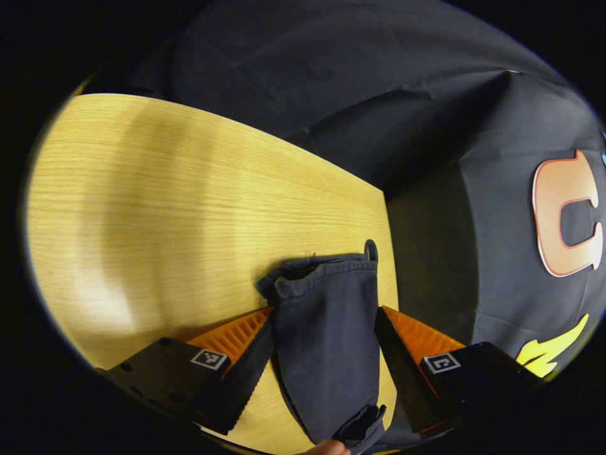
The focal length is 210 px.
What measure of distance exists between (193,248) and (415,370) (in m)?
0.134

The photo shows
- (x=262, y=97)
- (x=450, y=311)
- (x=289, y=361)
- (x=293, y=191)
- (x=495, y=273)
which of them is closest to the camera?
(x=289, y=361)

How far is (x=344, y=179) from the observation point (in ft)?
0.885

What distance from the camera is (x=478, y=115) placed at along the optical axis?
0.718ft

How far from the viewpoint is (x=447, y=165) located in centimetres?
29.4

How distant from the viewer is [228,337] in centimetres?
9.0

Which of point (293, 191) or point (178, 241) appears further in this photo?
point (293, 191)

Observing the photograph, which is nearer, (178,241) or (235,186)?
(178,241)

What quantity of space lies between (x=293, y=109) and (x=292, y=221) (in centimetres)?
37.4

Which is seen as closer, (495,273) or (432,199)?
(495,273)

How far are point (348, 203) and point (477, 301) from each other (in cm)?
32.3

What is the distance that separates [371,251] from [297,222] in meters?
0.172

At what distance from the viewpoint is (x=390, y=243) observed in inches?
15.65

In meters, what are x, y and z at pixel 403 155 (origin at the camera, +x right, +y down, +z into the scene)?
(0.211, -0.182, 0.372)

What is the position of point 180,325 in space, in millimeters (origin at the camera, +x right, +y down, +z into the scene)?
(-72, 60, 87)

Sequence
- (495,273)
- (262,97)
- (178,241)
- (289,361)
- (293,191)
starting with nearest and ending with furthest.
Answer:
(178,241), (289,361), (293,191), (495,273), (262,97)

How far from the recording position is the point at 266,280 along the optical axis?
5.41 inches

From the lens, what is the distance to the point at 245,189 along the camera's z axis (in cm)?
14.1

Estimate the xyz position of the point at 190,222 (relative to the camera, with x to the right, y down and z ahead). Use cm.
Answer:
(-6.7, -0.4, 10.6)

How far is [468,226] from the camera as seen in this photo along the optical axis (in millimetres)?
269

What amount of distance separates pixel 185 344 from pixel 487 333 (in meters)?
0.472

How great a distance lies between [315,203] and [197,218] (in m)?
0.127

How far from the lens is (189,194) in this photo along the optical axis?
107 mm
